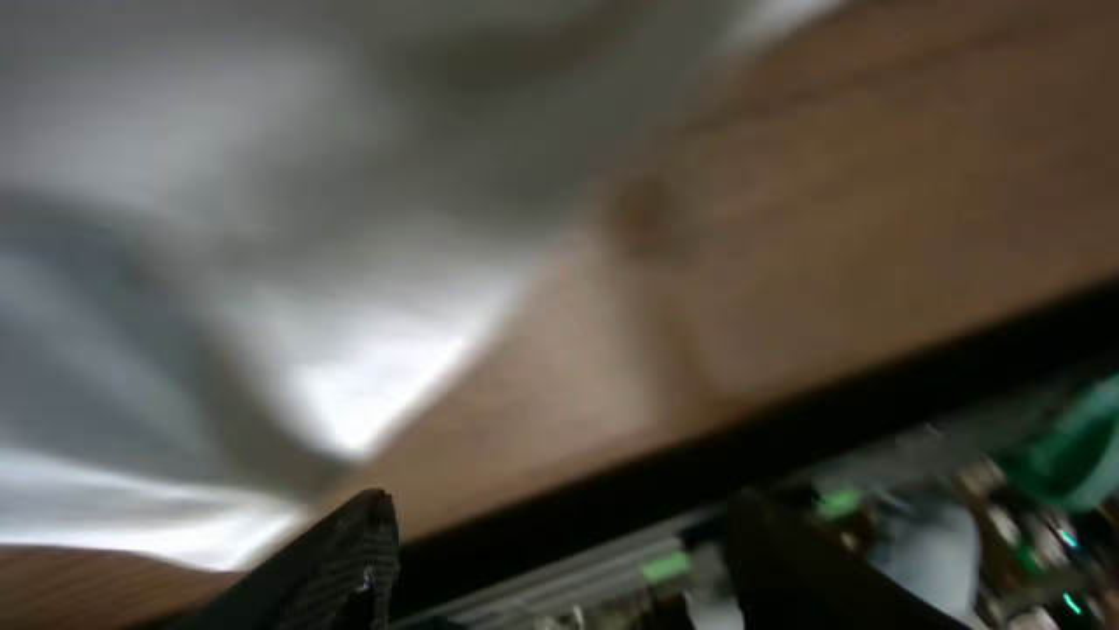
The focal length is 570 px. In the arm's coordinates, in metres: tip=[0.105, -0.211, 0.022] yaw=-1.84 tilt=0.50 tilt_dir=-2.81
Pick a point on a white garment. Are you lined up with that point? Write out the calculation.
White garment: at (333, 156)
Spot straight below the gripper: (510, 356)
Offset right in the image ≈ -0.020 m
Offset up in the image ≈ 0.051 m
Image right, in the arm's axes = (cos(yaw), sin(yaw)) = (cos(-1.84), sin(-1.84)) = (-0.266, -0.964)
Image up, in the arm's axes = (-sin(yaw), cos(yaw)) = (0.964, -0.266)
Move = offset right × image right + offset up × image up = -0.020 × (-0.266, -0.964) + 0.051 × (0.964, -0.266) = (0.054, 0.006) m
New position = tip + move = (0.105, -0.211) + (0.054, 0.006) = (0.159, -0.205) m
Length of the move = √(0.054² + 0.006²) = 0.054 m
Lined up (within 0.02 m)? 0.054 ≥ 0.02, so no
